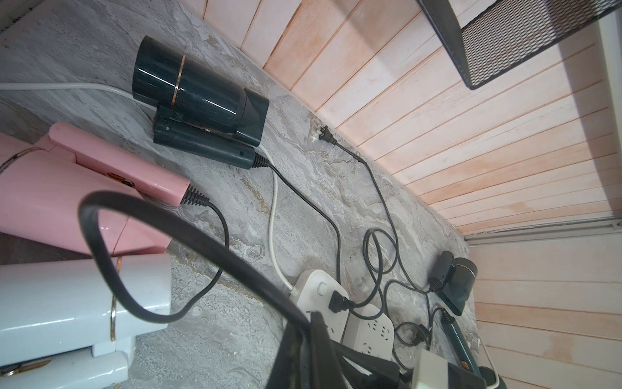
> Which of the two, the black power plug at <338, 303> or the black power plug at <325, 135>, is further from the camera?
The black power plug at <325, 135>.
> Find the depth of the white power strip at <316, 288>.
12.8in.
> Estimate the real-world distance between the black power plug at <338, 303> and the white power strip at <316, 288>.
1.5in.
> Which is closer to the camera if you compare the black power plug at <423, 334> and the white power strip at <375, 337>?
The white power strip.
